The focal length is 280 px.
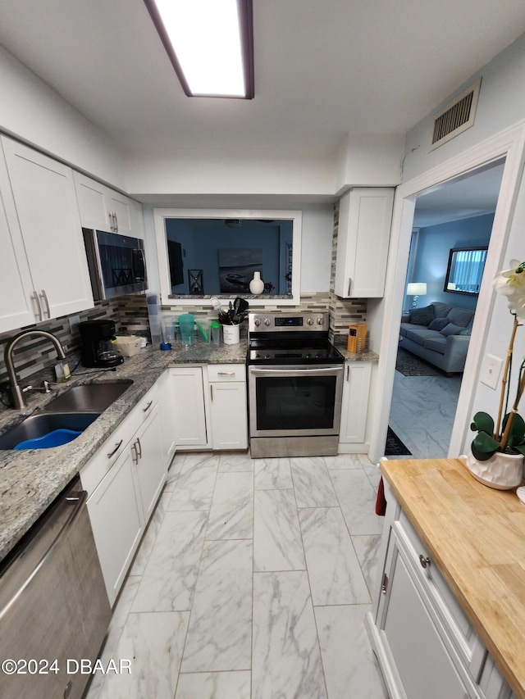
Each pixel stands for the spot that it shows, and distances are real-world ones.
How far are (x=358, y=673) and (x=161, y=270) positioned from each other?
9.61 ft

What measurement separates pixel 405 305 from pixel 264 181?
5542mm

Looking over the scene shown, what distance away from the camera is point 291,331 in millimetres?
2764

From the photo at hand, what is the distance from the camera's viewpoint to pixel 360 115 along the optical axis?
165 centimetres

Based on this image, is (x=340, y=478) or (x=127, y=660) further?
(x=340, y=478)

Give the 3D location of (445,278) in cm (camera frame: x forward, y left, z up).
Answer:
(575, -374, 146)

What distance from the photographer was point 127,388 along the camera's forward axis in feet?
5.89

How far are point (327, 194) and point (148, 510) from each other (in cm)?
262

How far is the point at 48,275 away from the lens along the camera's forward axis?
141cm

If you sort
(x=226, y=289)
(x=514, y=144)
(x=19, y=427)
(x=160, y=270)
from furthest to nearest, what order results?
(x=226, y=289) → (x=160, y=270) → (x=19, y=427) → (x=514, y=144)

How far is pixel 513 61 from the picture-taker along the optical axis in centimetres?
111

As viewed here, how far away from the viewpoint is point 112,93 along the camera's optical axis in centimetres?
144

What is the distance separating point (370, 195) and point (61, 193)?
6.41ft

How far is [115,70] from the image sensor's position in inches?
49.9

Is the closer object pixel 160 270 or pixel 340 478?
pixel 340 478

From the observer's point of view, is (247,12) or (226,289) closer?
(247,12)

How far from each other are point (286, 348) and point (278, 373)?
49cm

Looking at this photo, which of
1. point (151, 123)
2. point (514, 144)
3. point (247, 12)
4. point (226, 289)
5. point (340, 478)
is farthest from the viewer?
point (226, 289)

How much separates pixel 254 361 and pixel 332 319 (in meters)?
0.95

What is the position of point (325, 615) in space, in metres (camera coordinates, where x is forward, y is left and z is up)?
(1.37, -0.31, -1.29)

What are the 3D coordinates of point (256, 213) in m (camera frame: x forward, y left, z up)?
(2.58, 0.06, 1.24)

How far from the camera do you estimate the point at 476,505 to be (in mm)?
896

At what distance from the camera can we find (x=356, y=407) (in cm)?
238
